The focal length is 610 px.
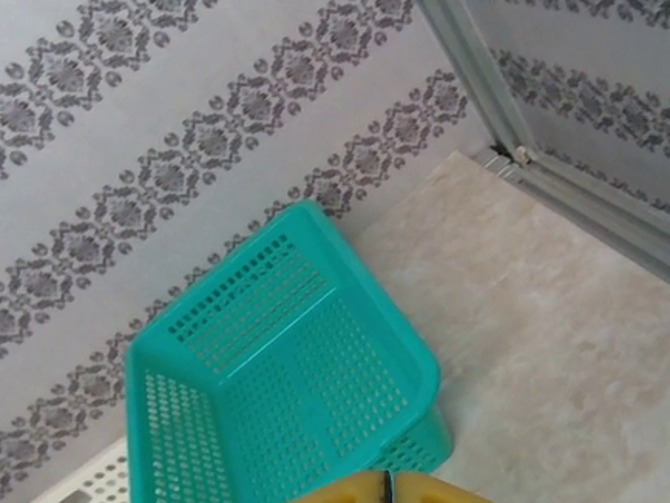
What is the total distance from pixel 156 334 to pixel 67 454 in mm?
228

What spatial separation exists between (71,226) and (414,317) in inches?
14.42

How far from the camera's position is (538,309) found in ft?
1.67

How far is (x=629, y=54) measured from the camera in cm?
43.7

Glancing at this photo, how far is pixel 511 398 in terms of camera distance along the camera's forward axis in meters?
0.47

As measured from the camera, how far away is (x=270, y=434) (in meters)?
0.60

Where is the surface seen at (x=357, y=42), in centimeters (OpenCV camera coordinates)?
(2.5, -22.3, 65.7)

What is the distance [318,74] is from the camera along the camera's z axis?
66.1 cm

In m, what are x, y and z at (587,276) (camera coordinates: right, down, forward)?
(0.216, 0.022, 0.502)

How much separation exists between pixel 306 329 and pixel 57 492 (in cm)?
29.5

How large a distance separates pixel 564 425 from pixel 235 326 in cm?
38.8

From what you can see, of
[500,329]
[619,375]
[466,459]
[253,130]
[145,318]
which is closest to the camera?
[619,375]

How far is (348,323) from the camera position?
0.65 meters

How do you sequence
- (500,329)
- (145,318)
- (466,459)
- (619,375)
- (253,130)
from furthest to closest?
(145,318)
(253,130)
(500,329)
(466,459)
(619,375)

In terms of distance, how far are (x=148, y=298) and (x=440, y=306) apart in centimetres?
33.9

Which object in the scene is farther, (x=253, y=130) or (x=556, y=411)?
(x=253, y=130)

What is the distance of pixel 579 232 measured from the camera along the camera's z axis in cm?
54.2

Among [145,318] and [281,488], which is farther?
[145,318]

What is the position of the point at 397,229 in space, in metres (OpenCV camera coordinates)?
(0.074, -0.026, 0.715)

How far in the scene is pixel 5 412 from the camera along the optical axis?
0.72m

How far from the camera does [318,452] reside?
54.7 cm

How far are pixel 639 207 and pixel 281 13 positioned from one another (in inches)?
15.67

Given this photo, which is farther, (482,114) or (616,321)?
(482,114)
